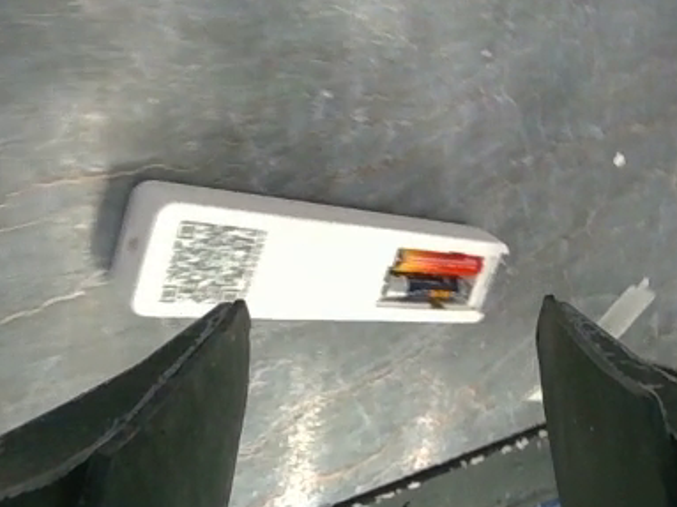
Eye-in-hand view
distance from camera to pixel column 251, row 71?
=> The depth of pixel column 251, row 71 is 0.230 meters.
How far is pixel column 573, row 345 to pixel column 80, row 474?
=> In the real scene, pixel column 573, row 345 and pixel column 80, row 474 are separated by 0.074 meters, point to point.
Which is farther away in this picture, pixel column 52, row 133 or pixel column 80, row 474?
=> Given pixel column 52, row 133 and pixel column 80, row 474, the farther one from the lens is pixel column 52, row 133.
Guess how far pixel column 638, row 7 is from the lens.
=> The estimated depth of pixel column 638, row 7 from the camera is 0.316 meters.
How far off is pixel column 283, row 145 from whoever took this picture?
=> In this image, the depth of pixel column 283, row 145 is roughly 0.247 meters.
